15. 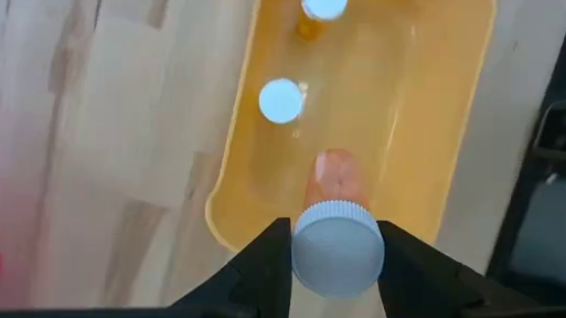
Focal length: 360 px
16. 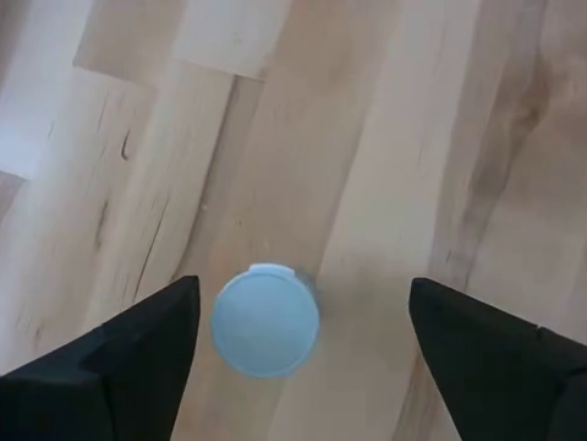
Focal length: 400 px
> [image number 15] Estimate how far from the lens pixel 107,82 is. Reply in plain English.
Pixel 107,82 has a depth from the camera of 26.6 centimetres.
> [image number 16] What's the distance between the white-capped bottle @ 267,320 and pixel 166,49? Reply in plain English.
The straight-line distance between the white-capped bottle @ 267,320 and pixel 166,49 is 13.0 centimetres.
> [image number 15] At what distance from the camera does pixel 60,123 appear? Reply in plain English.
The depth at pixel 60,123 is 26.7 centimetres.
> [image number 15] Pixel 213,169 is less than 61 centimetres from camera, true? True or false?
true
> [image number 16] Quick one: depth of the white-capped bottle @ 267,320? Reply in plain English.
Seen from the camera, the white-capped bottle @ 267,320 lies at a depth of 9.3 centimetres.
